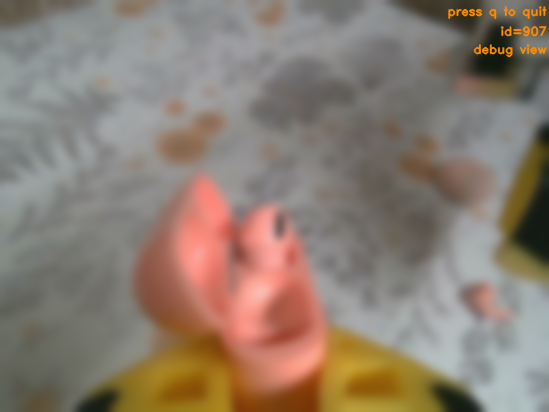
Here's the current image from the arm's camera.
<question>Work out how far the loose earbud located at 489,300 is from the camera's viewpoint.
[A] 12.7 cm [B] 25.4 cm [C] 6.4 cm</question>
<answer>[B]</answer>
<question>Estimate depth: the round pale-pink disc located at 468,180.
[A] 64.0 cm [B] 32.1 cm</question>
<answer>[B]</answer>
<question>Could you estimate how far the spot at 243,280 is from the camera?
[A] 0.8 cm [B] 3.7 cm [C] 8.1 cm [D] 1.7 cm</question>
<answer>[C]</answer>
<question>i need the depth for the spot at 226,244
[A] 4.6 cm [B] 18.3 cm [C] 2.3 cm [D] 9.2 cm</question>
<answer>[D]</answer>
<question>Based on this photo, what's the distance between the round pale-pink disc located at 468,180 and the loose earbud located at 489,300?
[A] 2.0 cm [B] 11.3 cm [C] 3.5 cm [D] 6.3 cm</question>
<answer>[B]</answer>
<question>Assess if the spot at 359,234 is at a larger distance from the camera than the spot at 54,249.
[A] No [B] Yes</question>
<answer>[B]</answer>
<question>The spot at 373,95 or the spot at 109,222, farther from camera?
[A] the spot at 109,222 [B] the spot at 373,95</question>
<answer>[B]</answer>
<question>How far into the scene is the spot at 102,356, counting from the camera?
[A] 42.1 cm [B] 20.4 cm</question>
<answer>[B]</answer>
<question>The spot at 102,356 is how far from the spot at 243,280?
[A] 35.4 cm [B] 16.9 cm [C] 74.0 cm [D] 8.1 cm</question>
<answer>[B]</answer>
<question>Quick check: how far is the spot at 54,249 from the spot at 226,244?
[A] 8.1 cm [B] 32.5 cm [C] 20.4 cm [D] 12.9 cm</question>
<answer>[C]</answer>
